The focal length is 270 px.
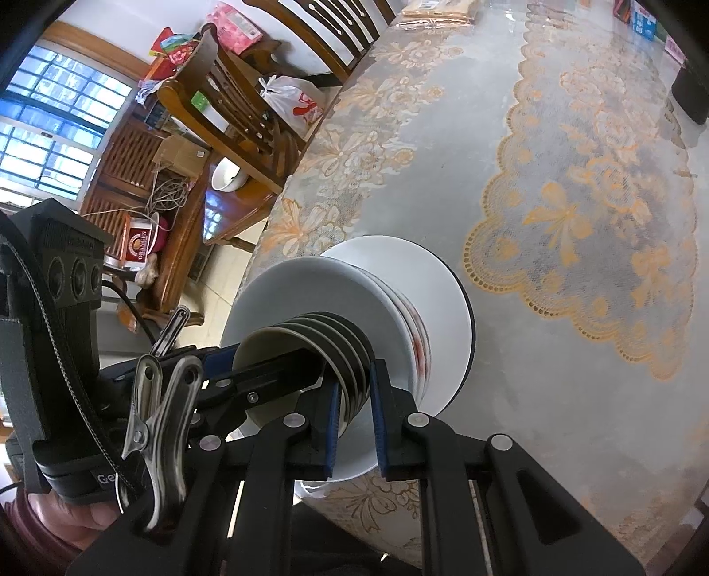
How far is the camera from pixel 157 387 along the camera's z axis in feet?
0.237

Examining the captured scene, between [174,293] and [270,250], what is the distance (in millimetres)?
1285

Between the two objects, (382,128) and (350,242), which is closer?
(350,242)

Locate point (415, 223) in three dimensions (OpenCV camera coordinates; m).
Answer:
(0.062, -0.077, 0.270)

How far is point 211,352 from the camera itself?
13.9 cm

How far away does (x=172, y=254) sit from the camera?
48.90 inches

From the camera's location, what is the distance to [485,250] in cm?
23.7

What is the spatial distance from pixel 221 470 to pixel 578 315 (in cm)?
28.1

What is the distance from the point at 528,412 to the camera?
0.200 metres

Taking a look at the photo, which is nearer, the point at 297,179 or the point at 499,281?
the point at 499,281

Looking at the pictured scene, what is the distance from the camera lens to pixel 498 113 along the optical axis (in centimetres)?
23.9

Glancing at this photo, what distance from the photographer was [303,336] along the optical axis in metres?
0.115

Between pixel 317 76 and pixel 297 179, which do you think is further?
pixel 317 76

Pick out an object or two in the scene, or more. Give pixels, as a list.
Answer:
- plates (399, 288)

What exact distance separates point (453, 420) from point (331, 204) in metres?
0.274

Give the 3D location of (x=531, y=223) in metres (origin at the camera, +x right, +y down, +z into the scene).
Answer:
(0.172, -0.072, 0.219)

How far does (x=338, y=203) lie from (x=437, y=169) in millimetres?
121

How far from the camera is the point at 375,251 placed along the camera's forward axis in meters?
0.234
